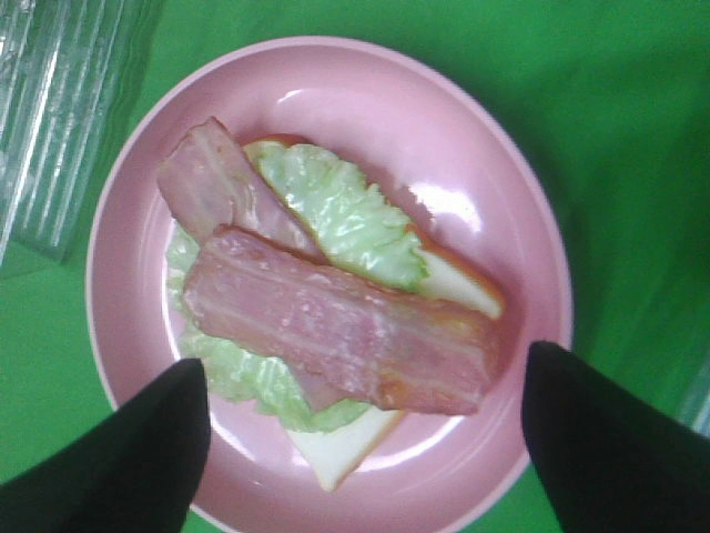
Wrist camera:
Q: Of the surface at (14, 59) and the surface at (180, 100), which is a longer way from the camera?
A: The surface at (14, 59).
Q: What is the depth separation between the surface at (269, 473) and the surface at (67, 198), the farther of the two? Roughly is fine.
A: Approx. 4 cm.
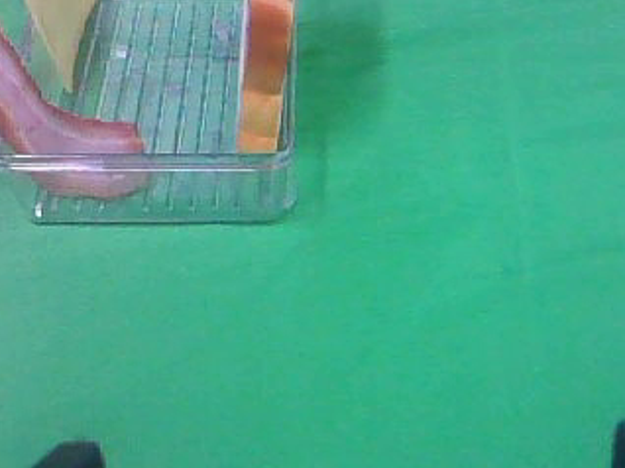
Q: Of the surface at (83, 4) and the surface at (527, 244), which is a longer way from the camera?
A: The surface at (83, 4).
